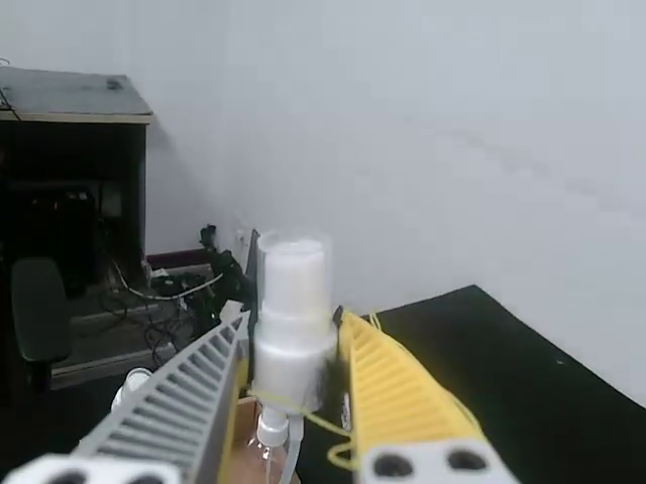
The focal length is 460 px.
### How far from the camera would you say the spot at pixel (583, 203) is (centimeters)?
64.8 centimeters.

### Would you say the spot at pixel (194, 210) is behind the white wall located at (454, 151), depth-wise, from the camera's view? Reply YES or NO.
YES.

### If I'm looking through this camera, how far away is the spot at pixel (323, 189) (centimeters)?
119.4 centimeters.

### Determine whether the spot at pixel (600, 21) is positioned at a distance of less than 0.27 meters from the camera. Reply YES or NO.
NO.

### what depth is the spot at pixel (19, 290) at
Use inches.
29.3 inches.

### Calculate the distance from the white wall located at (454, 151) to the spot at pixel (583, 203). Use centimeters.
23.9 centimeters.

